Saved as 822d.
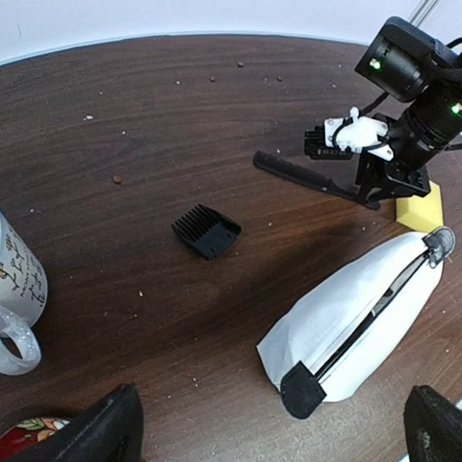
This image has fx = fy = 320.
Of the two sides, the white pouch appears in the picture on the right.
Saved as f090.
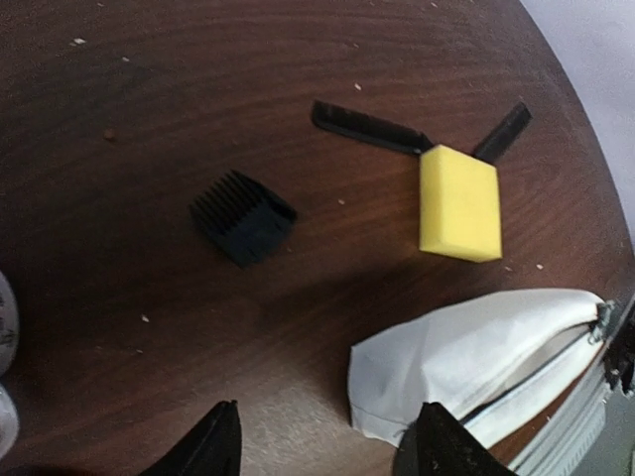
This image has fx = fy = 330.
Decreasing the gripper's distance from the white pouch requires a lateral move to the right.
